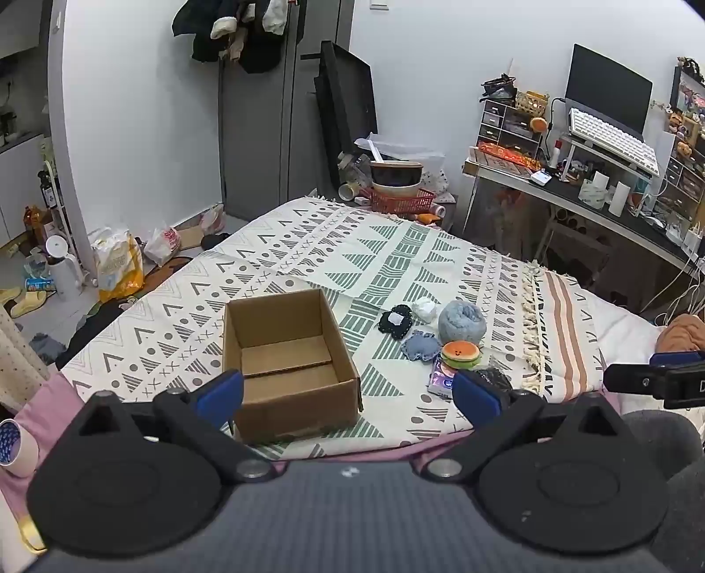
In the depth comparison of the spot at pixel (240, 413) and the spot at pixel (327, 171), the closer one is the spot at pixel (240, 413).
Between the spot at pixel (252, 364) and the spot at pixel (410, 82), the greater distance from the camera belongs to the spot at pixel (410, 82).
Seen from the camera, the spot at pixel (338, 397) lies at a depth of 35.8 cm.
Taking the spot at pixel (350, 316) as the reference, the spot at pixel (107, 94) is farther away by 30.2 cm.
